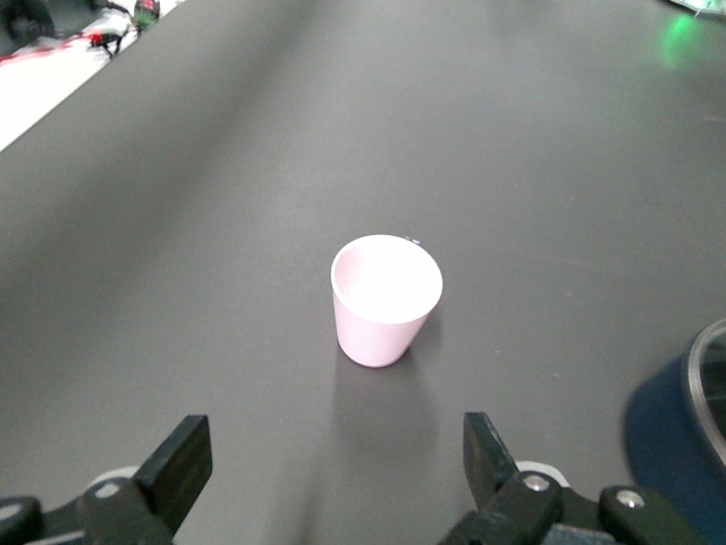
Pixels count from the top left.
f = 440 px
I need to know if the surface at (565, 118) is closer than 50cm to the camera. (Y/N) N
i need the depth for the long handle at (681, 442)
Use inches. 10.9
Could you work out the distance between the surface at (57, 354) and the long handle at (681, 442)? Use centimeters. 42.9
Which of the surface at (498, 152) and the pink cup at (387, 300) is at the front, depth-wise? pink cup at (387, 300)
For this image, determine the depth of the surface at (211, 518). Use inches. 10.4
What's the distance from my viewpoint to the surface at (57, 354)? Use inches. 12.4
